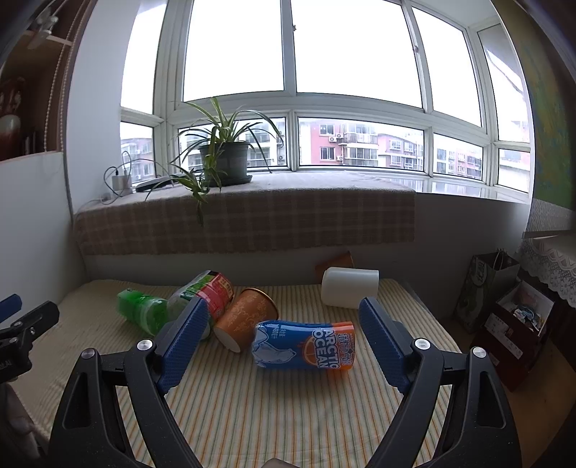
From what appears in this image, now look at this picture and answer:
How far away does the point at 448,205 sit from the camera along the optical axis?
45.5 cm

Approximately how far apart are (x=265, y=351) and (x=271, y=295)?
0.19 m

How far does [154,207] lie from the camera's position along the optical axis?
1.428 feet

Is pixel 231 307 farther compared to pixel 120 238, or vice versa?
pixel 120 238

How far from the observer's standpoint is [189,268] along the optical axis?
0.49 metres

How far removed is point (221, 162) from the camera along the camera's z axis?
1.765 feet

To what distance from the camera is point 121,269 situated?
1.584 feet

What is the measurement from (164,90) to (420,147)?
1.58m

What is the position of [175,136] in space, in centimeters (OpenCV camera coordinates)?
(-60.4, -57.5, 103.5)

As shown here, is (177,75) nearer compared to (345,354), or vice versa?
(345,354)

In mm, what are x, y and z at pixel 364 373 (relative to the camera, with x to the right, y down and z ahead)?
(106, 175, 237)

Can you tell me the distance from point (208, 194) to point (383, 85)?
4.181 feet

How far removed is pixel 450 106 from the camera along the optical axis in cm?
98.8

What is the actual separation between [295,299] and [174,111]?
117.9 cm

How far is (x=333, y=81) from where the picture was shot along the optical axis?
100.4 cm

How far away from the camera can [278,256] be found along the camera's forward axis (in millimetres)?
485

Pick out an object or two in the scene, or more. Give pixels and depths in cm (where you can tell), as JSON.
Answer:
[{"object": "brown cup", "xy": [335, 262]}, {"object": "blue Arctic Ocean bottle", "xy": [306, 345], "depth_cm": 23.5}, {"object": "white cup", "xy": [349, 287], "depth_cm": 34.8}]
